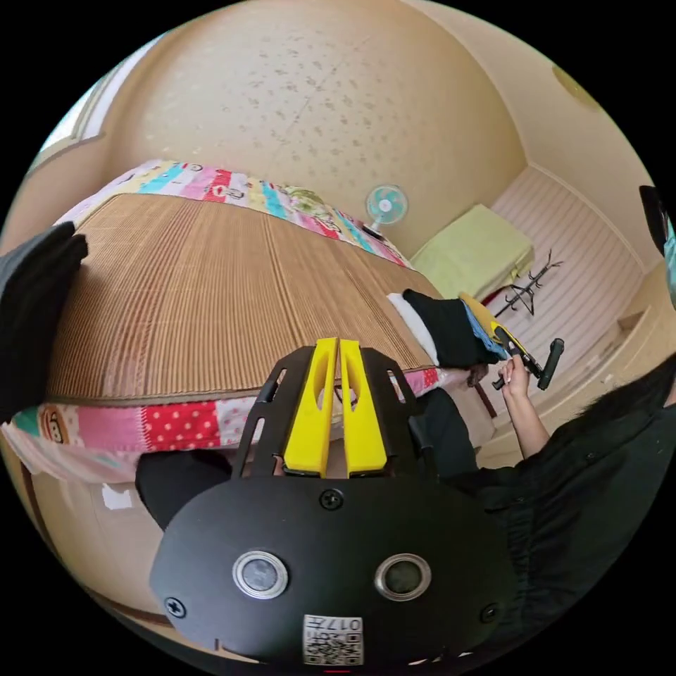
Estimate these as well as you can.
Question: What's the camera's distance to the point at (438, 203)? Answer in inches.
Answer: 60.2 inches

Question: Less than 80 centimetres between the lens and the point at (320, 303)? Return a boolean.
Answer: true

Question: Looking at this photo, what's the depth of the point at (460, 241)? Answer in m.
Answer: 1.710 metres

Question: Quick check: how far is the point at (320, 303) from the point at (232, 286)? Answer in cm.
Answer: 20.9 centimetres

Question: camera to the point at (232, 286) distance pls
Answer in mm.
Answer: 359 millimetres

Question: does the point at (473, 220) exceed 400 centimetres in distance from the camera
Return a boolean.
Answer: false

